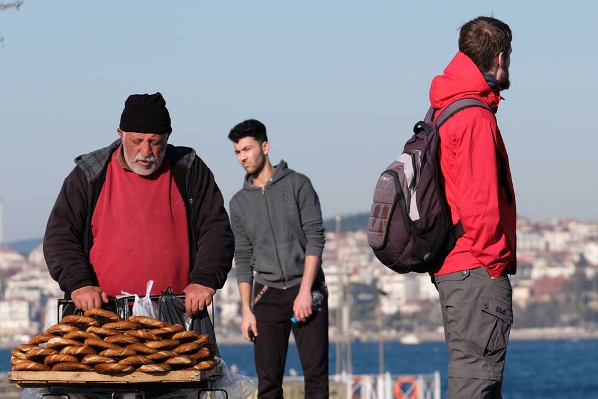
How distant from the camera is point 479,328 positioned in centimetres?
1242

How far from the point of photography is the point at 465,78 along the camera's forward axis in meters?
12.8

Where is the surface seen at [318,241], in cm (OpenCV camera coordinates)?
(12, 25, 1828)

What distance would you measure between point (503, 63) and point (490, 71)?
2.6 inches

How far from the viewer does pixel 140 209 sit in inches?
510

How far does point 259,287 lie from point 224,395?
5788 mm

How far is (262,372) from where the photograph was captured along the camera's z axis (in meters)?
18.5

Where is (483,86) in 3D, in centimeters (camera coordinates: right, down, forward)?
(78, -48, 1273)

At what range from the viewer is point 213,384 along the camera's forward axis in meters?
12.3

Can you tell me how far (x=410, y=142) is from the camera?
12.8 metres

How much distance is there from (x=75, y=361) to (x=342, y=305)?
220 feet

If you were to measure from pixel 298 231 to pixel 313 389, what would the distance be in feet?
3.57

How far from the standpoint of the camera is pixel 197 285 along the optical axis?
12.8 m

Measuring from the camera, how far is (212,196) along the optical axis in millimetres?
13229

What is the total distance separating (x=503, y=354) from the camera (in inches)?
486

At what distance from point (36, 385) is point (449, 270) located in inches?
75.5

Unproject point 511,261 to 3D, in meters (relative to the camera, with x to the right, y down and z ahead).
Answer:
(0.89, 0.26, 12.61)

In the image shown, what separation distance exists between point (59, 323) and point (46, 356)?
16.0 inches
